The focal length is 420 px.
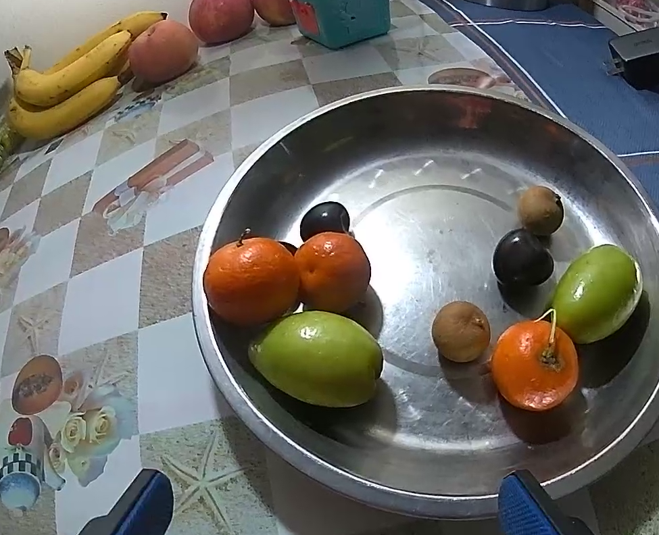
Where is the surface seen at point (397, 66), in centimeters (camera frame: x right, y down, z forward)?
(5.5, -17.2, 31.7)

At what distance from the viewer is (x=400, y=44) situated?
0.34m

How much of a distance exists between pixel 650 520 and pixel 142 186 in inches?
14.49

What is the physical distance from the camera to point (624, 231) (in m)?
0.18

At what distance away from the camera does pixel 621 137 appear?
0.797 ft

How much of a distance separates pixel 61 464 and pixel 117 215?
6.95 inches

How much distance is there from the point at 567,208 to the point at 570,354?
106 millimetres

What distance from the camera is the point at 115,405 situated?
0.19 metres

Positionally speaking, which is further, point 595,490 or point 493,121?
point 493,121

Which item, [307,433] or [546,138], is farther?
[546,138]

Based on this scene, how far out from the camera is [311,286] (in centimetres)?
17.9

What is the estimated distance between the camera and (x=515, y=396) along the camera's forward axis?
14.3 cm

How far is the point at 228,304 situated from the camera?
0.16 m

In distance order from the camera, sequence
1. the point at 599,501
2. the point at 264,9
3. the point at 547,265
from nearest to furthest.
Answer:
the point at 599,501
the point at 547,265
the point at 264,9

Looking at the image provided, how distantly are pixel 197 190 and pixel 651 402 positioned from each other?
27.9 centimetres

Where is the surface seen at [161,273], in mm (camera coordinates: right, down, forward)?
(-100, 1, 235)

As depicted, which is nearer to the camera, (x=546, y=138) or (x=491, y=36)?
(x=546, y=138)

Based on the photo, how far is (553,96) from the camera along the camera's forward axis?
275 mm

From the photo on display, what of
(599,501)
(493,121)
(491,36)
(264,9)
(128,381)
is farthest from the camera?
(264,9)

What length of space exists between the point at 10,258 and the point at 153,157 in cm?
15.9

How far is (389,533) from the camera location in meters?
0.14

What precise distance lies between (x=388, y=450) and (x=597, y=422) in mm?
90

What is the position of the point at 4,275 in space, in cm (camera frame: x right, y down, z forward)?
(-28.1, -1.1, 28.1)
